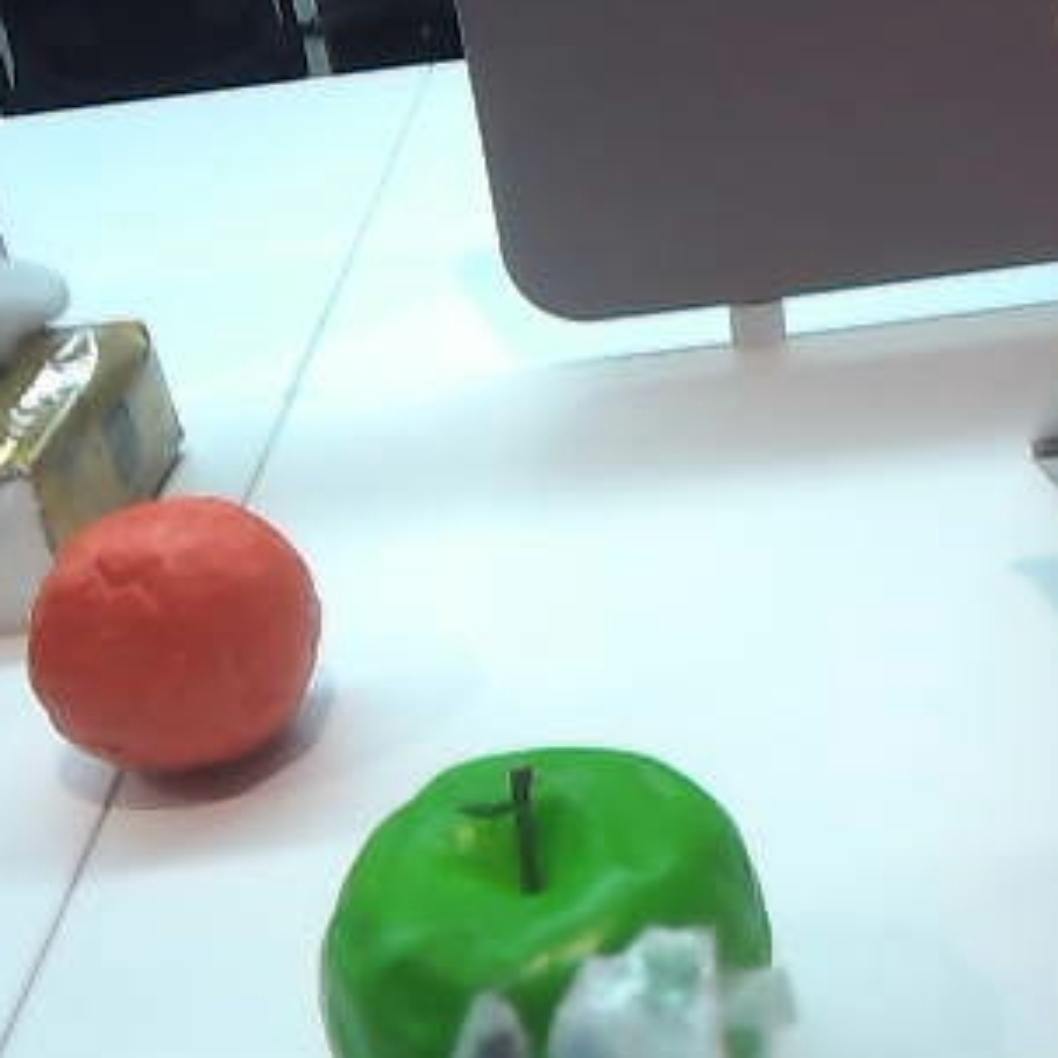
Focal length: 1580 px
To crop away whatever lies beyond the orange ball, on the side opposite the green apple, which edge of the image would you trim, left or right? left
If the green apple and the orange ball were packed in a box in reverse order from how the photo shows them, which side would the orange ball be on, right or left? right
